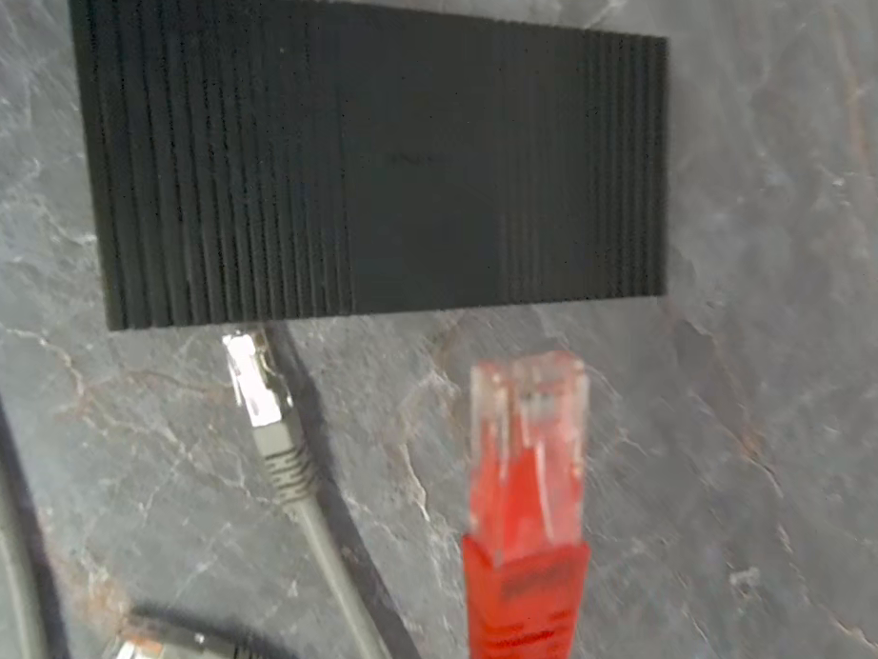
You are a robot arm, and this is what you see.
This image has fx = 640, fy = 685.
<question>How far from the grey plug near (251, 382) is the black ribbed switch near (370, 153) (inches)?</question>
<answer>2.4 inches</answer>
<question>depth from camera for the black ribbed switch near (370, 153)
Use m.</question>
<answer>0.149 meters</answer>
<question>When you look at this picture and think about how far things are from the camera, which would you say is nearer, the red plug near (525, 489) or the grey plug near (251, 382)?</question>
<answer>The red plug</answer>
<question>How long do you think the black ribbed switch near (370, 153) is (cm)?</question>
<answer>13.8 centimeters</answer>
